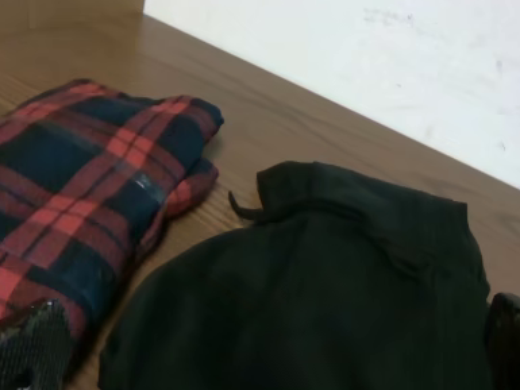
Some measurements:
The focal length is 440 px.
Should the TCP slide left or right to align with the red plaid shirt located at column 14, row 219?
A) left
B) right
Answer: A)
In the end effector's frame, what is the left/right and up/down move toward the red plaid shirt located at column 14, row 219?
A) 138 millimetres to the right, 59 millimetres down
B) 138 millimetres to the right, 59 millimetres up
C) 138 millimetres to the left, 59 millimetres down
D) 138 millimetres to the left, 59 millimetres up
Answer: C)
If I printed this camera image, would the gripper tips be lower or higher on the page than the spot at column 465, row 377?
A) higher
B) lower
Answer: A)
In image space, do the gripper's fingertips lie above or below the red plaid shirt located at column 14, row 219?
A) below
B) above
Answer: A)
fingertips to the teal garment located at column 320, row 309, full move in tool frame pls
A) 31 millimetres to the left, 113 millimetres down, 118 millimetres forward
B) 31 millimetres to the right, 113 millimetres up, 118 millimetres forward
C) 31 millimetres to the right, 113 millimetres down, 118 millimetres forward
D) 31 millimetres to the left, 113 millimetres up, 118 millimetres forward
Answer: C)
